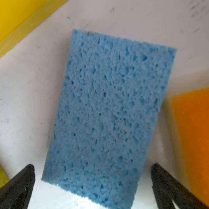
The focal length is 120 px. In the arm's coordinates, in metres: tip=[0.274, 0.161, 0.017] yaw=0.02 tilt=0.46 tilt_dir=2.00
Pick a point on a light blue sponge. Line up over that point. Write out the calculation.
Light blue sponge: pixel (107, 112)
Where the gripper would land: (93, 170)
Error right in the image ≈ 0.011 m
Error up in the image ≈ 0.045 m
Image right, in the arm's axes = (cos(yaw), sin(yaw)) = (cos(0.02), sin(0.02)) = (1.000, 0.020)
Image up, in the arm's axes = (-sin(yaw), cos(yaw)) = (-0.020, 1.000)
Move = error right × image right + error up × image up = 0.011 × (1.000, 0.020) + 0.045 × (-0.020, 1.000) = (0.010, 0.045) m
Target = tip + move = (0.274, 0.161) + (0.010, 0.045) = (0.284, 0.206) m
Distance to move = √(0.010² + 0.045²) = 0.046 m
Lined up before the move (within 0.02 m)? 0.046 ≥ 0.02, so no
